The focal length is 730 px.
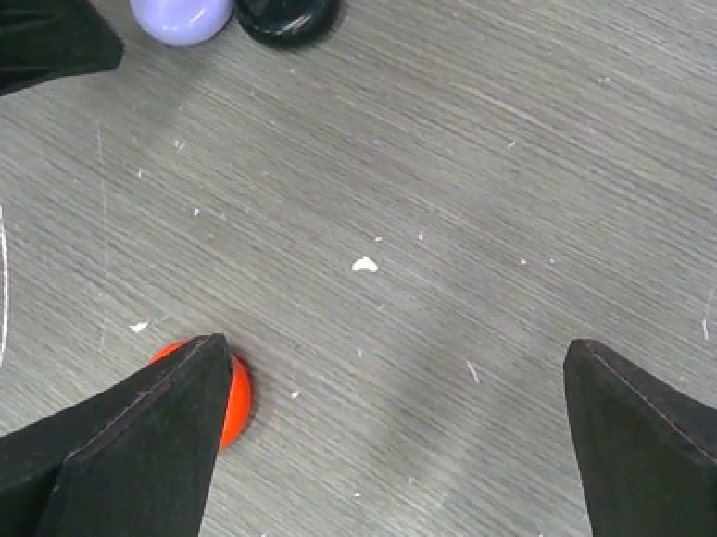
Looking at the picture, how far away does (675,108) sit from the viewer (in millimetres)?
296

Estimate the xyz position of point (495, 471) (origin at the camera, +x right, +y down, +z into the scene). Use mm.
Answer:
(56, 82, 292)

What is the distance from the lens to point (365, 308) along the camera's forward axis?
31.3 centimetres

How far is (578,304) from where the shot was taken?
0.29 meters

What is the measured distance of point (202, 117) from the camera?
0.34 meters

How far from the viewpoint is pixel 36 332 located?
0.34 meters

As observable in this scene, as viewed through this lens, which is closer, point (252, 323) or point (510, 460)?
point (510, 460)

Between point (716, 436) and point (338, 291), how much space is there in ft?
0.77

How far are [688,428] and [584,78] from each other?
24.4 cm

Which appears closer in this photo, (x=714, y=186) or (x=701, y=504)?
(x=701, y=504)

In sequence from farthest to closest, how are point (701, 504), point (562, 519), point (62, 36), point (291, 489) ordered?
1. point (291, 489)
2. point (562, 519)
3. point (62, 36)
4. point (701, 504)

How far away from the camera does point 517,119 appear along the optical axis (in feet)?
1.02

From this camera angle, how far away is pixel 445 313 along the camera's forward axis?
30.5cm

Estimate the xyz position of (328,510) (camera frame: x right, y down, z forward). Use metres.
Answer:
(-0.012, 0.101, 0.304)

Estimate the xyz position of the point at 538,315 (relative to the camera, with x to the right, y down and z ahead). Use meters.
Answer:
(0.074, 0.019, 0.297)

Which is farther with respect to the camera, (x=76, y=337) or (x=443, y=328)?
(x=76, y=337)

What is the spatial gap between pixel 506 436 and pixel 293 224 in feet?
0.42

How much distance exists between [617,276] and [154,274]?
20.3 centimetres

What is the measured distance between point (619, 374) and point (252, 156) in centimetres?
24.6

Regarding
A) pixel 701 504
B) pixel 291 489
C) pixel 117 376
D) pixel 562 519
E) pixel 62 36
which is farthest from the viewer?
pixel 117 376

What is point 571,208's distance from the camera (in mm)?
300

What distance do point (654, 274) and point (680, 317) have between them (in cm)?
2.0

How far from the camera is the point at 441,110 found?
1.044 ft
